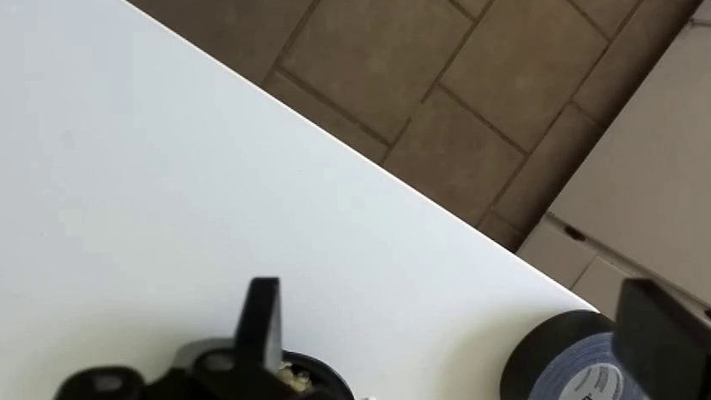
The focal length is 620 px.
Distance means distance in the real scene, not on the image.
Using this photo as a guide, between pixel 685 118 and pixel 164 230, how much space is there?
1.188 m

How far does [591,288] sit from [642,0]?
656mm

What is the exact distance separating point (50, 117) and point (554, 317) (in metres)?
0.512

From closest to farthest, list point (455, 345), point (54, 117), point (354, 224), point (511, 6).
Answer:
point (54, 117) < point (354, 224) < point (455, 345) < point (511, 6)

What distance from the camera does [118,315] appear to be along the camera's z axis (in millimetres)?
501

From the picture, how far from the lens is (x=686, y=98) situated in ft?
4.424

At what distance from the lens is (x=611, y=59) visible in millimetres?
1461

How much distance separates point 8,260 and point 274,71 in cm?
82.2

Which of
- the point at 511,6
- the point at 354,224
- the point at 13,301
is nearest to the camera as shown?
the point at 13,301

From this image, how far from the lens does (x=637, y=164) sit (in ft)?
4.483

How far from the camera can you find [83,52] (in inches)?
17.05

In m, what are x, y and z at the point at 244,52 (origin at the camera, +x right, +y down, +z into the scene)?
(-0.210, -0.279, 1.190)

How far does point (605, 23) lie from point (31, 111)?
1303 mm

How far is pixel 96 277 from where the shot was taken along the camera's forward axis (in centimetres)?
48.5

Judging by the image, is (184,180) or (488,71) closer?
(184,180)

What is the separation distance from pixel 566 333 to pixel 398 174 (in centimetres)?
78.6

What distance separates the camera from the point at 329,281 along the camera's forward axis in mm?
557

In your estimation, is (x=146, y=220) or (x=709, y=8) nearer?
(x=146, y=220)

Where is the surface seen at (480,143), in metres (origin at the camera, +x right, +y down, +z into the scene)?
(0.279, -0.126, 1.420)

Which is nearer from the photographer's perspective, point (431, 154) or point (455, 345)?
point (455, 345)

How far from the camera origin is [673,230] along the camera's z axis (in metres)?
1.215

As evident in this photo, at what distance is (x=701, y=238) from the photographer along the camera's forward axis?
3.814 ft

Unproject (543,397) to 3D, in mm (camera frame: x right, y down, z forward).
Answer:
(191, 201, 635)
